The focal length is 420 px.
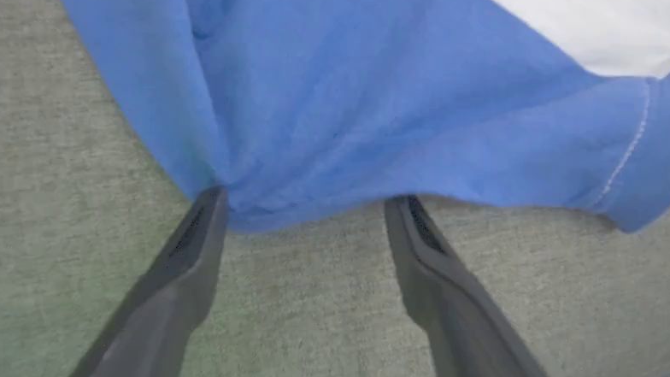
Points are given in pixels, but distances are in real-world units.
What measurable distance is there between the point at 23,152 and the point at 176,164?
1.66 inches

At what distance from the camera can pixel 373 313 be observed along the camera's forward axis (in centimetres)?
14.3

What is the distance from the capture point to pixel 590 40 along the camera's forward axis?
15.1 cm

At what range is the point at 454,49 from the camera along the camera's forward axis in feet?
0.426

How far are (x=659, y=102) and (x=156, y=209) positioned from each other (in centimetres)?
16.8

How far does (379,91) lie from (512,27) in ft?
0.167

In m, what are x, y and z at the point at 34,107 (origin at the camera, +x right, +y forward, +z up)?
(-0.083, 0.106, 0.022)

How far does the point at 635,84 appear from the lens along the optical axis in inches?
5.87

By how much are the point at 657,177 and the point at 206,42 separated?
0.156 metres

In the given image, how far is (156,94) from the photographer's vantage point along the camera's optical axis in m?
0.111

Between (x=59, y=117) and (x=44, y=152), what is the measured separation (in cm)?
1.1

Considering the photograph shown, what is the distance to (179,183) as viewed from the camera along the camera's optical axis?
0.377 feet

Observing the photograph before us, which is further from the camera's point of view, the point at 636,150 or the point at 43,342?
the point at 636,150

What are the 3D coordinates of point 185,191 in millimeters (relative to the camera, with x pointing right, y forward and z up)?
(-43, 116, -1)

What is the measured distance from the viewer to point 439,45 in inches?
5.09

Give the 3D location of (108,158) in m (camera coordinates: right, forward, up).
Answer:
(-0.063, 0.112, 0.008)

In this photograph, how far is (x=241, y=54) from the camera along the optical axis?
0.115 m

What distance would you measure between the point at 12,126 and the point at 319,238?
95mm

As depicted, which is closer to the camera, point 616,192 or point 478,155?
point 478,155

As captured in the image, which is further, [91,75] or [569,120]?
[569,120]

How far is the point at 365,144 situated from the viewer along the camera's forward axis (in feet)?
0.415
